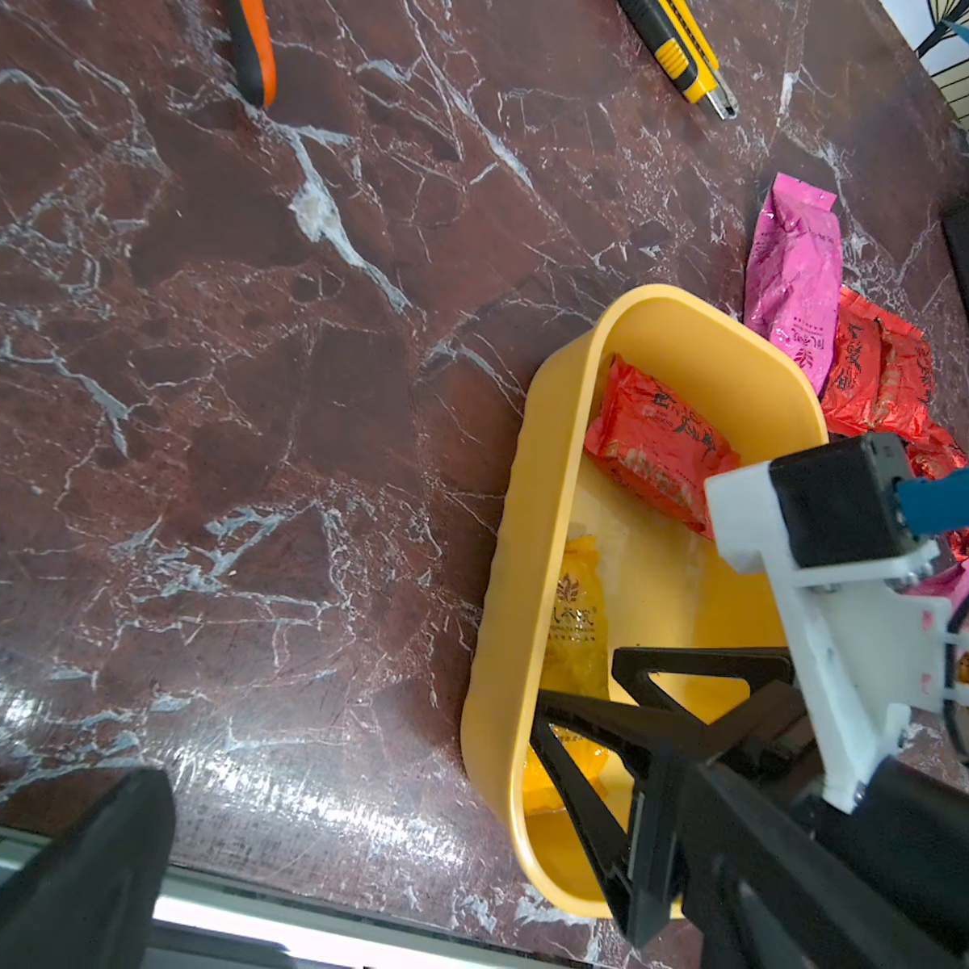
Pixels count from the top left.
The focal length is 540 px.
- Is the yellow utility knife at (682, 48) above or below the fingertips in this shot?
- Above.
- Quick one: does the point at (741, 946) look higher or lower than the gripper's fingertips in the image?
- Lower.
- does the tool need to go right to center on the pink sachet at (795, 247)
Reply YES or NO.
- YES.
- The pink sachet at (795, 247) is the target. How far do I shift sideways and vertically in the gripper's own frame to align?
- Right: 233 millimeters, then up: 58 millimeters.
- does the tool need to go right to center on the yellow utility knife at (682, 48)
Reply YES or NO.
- YES.
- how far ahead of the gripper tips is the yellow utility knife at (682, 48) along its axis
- Approx. 339 millimeters.
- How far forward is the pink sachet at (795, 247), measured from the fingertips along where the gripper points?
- Approx. 302 millimeters.
